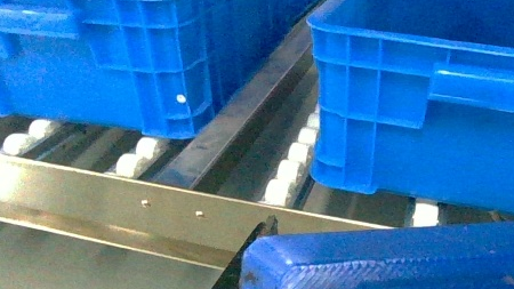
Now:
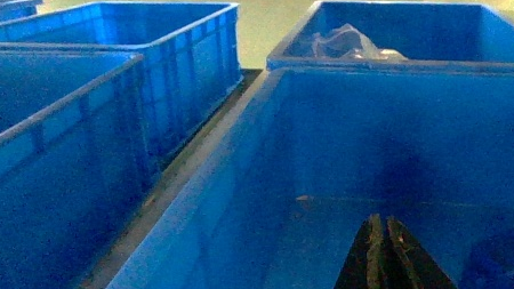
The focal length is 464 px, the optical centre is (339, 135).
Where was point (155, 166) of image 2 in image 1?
[288, 23]
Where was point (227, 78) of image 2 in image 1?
out of view
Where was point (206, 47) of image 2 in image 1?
out of view
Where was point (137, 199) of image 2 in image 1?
[279, 39]
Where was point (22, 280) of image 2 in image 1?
[237, 54]
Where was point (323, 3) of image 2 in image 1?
out of view
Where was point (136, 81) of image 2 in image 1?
out of view
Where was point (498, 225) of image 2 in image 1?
out of view
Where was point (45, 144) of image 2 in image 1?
out of view
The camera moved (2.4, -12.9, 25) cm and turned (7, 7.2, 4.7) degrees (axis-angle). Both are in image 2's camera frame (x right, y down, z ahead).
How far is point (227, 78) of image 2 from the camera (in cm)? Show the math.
In image 1: out of view, so can't triangulate
Depth by eye ≈ 90.1 cm
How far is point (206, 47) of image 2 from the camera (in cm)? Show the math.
In image 1: out of view, so can't triangulate
Depth by eye ≈ 78.2 cm
